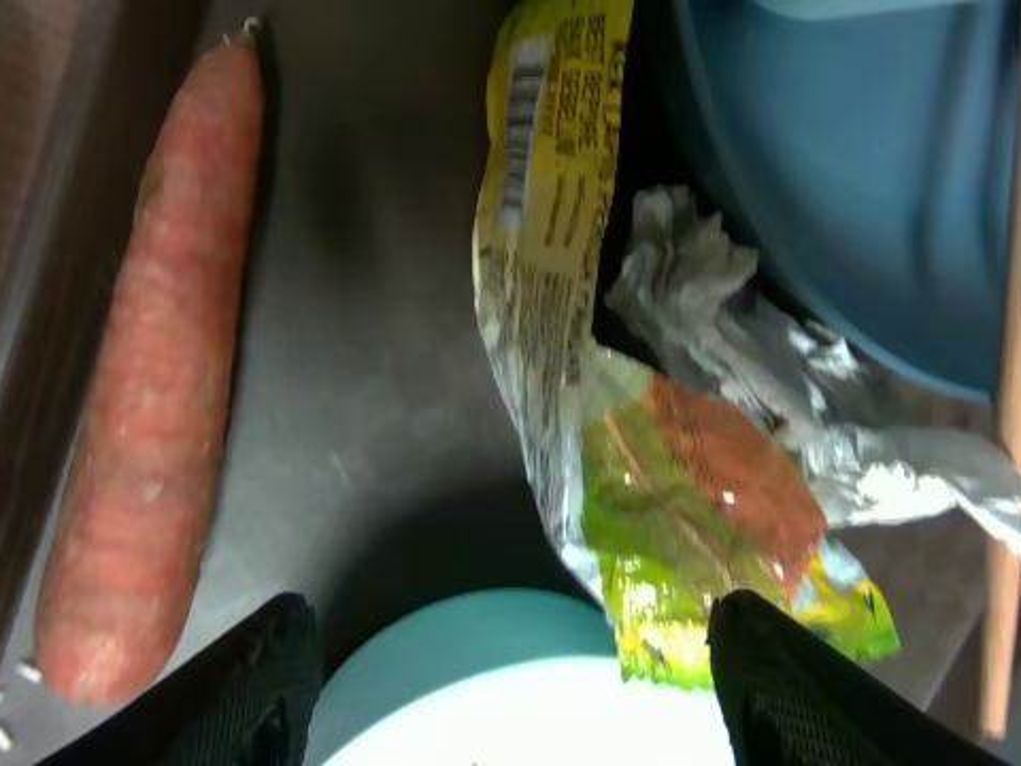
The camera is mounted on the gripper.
Next: overall length of the carrot at pixel 124,564. No need to be exact. 128 mm.
What's the as-the-crow-flies distance from the carrot at pixel 124,564 to the blue plate at pixel 841,115? No need to be exact. 185 mm.
Quick one: depth of the blue plate at pixel 841,115? No need to be exact. 167 mm.
